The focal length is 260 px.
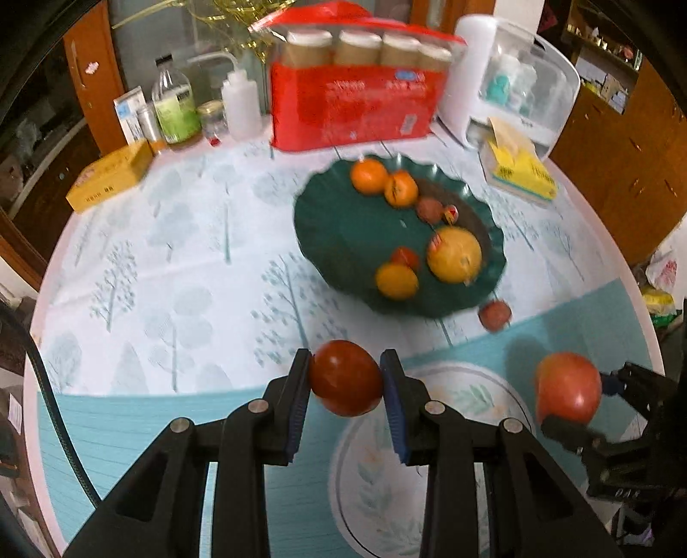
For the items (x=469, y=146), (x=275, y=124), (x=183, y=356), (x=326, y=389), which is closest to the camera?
(x=326, y=389)

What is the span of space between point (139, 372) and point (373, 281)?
24.7 cm

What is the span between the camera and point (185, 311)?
226mm

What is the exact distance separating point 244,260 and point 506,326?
0.283m

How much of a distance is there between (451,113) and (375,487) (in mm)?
573

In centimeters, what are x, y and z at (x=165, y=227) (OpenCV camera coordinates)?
(-22.8, -8.2, 27.8)

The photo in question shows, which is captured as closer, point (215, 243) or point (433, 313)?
point (433, 313)

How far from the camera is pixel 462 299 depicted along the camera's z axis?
0.765ft

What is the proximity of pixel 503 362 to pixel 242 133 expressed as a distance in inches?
19.65

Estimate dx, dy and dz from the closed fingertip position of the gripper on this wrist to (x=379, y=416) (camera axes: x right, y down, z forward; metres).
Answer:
(0.031, 0.066, 0.063)

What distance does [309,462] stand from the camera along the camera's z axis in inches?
6.78

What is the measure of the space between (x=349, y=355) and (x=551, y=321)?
0.287 metres

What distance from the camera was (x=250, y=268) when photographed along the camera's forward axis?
25.5 cm

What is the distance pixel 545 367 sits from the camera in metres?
0.150

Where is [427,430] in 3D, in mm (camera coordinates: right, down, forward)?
(25, 41, 68)

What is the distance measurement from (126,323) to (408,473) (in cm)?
30.8

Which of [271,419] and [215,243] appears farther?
[215,243]

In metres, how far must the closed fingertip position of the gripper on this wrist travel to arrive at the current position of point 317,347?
0.092

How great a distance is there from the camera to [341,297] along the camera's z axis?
0.803 ft

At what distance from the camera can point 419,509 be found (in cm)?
15.3

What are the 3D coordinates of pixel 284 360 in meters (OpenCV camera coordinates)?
(-0.048, 0.058, 0.212)

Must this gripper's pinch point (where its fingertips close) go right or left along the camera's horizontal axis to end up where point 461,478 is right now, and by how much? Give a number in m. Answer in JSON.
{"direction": "right", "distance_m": 0.028}

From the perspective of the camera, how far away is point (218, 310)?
0.230 meters

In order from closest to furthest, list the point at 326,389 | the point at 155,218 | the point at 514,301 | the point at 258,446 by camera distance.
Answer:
the point at 258,446 → the point at 326,389 → the point at 514,301 → the point at 155,218

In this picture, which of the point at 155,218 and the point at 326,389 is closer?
the point at 326,389

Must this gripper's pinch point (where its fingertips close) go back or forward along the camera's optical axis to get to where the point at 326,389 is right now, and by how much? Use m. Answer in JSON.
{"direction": "back", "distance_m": 0.033}

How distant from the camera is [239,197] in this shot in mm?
306
